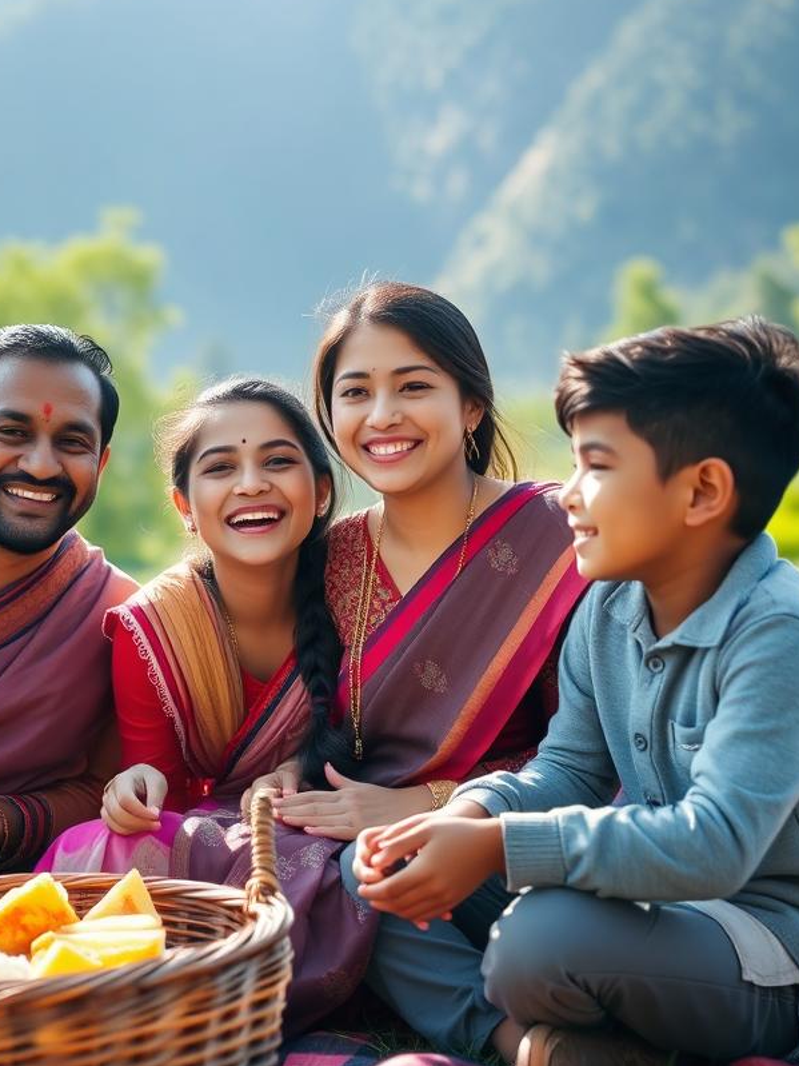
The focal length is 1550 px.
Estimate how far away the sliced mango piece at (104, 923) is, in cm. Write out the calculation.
Edge pixels: (59, 929), (161, 923)
True size ≈ 17.3 cm
Apparent size = sqrt((161 - 59)^2 + (929 - 923)^2) = 102 px
Depth = focal length * true size / apparent size = 1550 * 17.3 / 102 = 262.9 cm
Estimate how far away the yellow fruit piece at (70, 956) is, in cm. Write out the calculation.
Edge pixels: (30, 962), (99, 955)
True size ≈ 10.7 cm
Apparent size = sqrt((99 - 30)^2 + (962 - 955)^2) = 69 px
Depth = focal length * true size / apparent size = 1550 * 10.7 / 69 = 240.4 cm
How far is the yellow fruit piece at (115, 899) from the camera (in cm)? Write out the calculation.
Edge pixels: (81, 919), (157, 917)
True size ≈ 13.6 cm
Apparent size = sqrt((157 - 81)^2 + (919 - 917)^2) = 76 px
Depth = focal length * true size / apparent size = 1550 * 13.6 / 76 = 277.4 cm
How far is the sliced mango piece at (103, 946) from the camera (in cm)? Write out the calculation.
Edge pixels: (55, 940), (164, 943)
True size ≈ 17.6 cm
Apparent size = sqrt((164 - 55)^2 + (943 - 940)^2) = 109 px
Depth = focal length * true size / apparent size = 1550 * 17.6 / 109 = 250.3 cm
